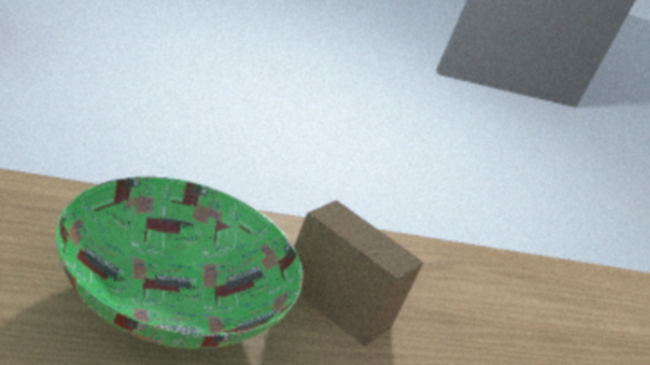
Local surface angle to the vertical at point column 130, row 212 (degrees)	43
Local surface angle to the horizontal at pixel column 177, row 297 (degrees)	0
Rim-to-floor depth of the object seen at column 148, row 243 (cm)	6.4
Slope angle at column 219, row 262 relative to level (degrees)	35
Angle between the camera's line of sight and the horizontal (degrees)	29
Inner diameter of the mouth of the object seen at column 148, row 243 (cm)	22.9
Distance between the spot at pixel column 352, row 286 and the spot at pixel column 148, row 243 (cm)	21.5
